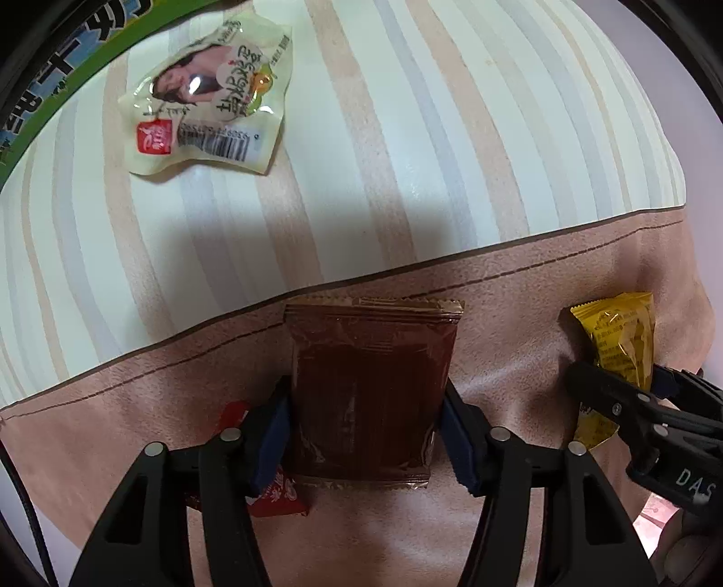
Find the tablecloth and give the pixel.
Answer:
[519, 289]

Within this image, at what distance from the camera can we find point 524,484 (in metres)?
0.046

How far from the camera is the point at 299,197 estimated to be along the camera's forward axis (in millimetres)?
100

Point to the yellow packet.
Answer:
(623, 342)

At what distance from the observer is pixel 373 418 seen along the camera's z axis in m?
0.094

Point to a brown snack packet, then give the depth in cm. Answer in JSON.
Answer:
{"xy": [368, 388], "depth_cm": 9.3}

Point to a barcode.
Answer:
(217,144)

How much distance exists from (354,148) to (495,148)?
0.065 metres

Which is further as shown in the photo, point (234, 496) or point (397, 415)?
point (397, 415)

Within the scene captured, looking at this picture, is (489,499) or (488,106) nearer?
(489,499)

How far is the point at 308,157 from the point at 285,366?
87 millimetres

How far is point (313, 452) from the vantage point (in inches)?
3.85

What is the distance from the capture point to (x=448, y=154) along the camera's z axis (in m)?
0.101

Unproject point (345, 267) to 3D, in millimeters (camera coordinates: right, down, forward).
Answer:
(-6, -14, 110)

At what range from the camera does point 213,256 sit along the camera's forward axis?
10.2 centimetres

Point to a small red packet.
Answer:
(270, 492)

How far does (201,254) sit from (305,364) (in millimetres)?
63

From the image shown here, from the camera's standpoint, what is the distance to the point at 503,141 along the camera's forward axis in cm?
10.1

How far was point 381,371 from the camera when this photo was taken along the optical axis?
92 millimetres

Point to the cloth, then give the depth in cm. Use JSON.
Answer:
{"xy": [406, 113], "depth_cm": 9.5}

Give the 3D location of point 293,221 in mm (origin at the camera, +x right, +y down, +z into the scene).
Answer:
(-25, -32, 103)

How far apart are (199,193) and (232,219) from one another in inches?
0.77
